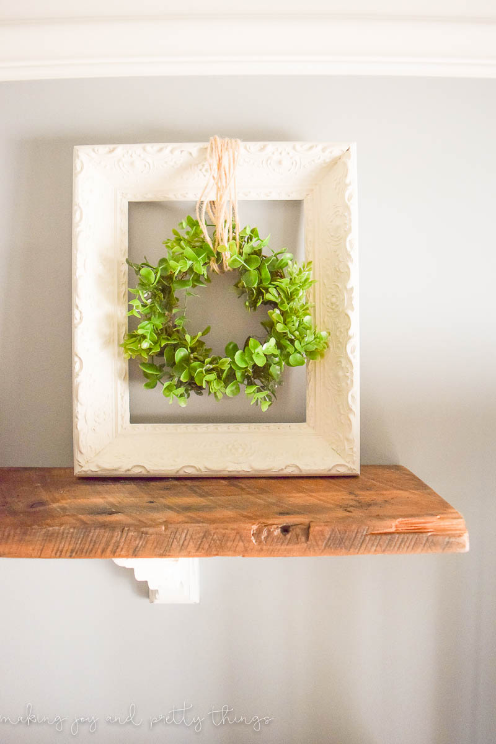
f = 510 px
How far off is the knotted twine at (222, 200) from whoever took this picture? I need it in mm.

approx. 471 millimeters

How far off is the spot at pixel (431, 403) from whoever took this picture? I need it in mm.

approx. 523 millimeters

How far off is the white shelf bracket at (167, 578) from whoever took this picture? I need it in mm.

approx. 493 millimeters

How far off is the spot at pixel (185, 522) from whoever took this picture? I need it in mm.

approx. 383 millimeters

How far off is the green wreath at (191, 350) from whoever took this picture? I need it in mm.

approx. 483 millimeters

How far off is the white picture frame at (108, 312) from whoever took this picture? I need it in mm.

approx. 490 millimeters

